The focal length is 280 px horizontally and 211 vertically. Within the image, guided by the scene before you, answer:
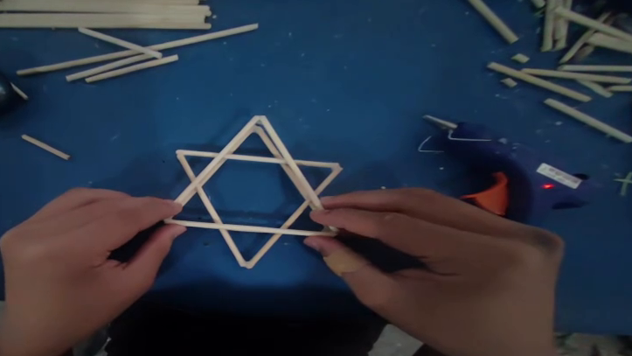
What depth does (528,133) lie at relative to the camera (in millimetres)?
310

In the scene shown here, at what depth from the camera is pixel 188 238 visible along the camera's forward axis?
18.3 centimetres

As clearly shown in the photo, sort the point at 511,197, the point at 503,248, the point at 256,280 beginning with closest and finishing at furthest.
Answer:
the point at 503,248
the point at 256,280
the point at 511,197

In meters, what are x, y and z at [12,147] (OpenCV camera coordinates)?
(-0.222, -0.041, 0.160)

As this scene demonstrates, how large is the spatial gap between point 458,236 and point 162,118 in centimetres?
20.7

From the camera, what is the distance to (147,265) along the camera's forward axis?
14.0 centimetres

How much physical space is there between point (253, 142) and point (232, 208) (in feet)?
0.22

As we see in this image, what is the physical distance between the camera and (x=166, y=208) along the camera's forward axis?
0.519ft

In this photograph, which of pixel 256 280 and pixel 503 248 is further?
pixel 256 280

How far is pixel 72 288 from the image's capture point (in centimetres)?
9.4

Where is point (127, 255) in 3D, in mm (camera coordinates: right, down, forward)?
(-108, 59, 139)

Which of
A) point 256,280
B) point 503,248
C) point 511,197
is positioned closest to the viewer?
point 503,248

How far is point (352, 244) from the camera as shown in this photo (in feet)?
0.67

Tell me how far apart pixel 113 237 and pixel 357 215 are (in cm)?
13.8

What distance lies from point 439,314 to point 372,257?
0.161ft

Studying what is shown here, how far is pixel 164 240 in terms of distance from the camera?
15.8 cm

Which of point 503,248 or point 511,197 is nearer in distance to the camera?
point 503,248

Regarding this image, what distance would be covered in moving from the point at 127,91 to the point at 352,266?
9.16 inches

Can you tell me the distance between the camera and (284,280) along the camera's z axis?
206 millimetres

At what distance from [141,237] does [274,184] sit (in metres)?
0.11

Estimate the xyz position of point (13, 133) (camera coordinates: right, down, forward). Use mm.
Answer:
(-224, -56, 164)

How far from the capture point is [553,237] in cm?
17.5
